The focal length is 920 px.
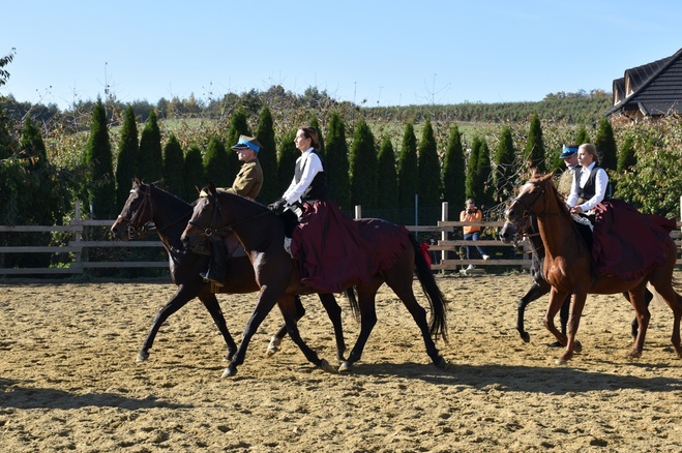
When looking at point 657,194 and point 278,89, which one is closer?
point 657,194

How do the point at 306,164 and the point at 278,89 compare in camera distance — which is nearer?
the point at 306,164

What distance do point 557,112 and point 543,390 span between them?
2547 inches

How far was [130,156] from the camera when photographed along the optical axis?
2183cm

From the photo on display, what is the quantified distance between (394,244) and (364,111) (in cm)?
2385

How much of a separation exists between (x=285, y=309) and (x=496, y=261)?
460 inches

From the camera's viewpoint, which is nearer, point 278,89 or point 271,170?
point 271,170

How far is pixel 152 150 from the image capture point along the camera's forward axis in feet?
72.3

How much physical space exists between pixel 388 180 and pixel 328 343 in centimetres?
1435

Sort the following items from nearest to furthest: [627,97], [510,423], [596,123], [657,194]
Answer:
[510,423] < [657,194] < [596,123] < [627,97]

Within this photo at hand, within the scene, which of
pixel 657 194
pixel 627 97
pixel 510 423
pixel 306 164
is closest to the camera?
pixel 510 423

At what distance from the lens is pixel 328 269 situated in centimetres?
841

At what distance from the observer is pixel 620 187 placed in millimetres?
23263

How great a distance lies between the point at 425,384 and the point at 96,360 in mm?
3459

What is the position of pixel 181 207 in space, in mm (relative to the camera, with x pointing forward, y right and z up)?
(9370, -1636, 197)

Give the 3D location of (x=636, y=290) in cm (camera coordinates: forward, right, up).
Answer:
(975, 313, -67)

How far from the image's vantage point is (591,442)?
6030 millimetres

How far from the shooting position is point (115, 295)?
15480 mm

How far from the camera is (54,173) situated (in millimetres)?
19891

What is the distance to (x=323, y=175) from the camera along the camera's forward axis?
875 cm

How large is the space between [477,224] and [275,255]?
12259mm

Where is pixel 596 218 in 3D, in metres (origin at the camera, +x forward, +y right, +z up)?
(9.40, 2.61, 0.08)

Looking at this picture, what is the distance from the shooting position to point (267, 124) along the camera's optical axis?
23.5m
